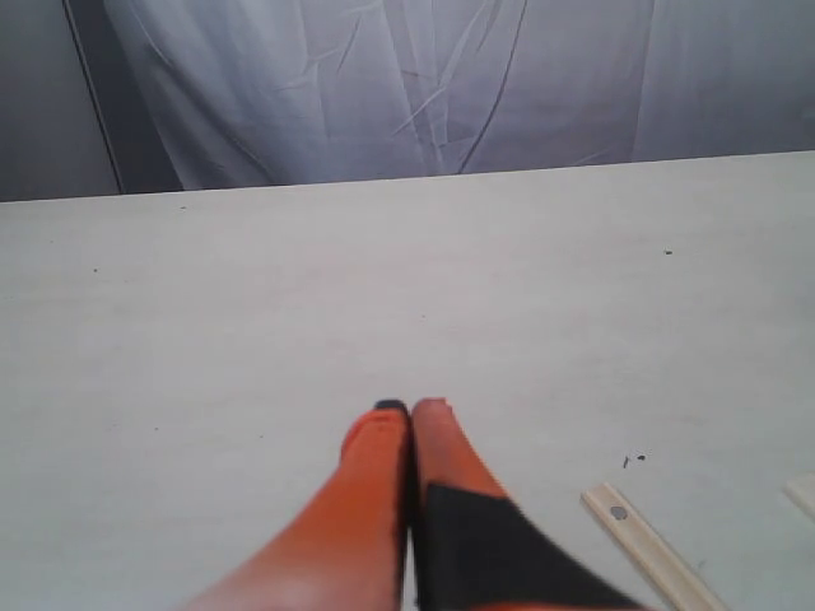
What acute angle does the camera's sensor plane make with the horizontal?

about 55°

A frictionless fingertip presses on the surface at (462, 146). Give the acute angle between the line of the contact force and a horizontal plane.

about 1°

